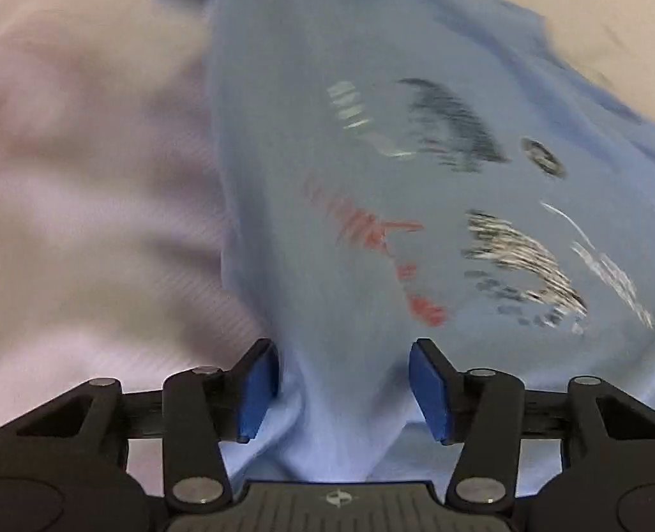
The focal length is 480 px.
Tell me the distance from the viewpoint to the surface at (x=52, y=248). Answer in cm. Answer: Around 19 cm.
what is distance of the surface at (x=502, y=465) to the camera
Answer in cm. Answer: Depth: 6 cm.
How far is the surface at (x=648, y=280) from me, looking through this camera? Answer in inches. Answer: 11 in or so.
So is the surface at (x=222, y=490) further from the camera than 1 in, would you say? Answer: yes
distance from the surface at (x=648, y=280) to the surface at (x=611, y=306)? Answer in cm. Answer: roughly 5 cm
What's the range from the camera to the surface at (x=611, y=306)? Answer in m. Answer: That's 0.26 m.
